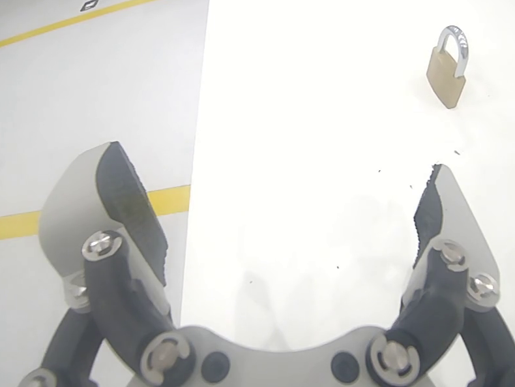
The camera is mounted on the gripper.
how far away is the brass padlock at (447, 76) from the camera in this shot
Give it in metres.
Roughly 0.256 m from the viewpoint.
